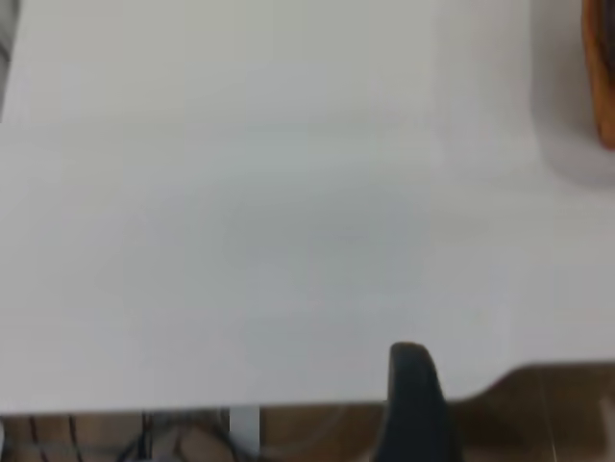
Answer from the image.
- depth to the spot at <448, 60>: 0.541 m
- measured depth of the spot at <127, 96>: 0.541 m
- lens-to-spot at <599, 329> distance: 0.461 m
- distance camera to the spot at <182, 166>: 0.518 m
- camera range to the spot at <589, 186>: 0.499 m
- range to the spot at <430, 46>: 0.546 m
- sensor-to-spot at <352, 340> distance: 0.461 m
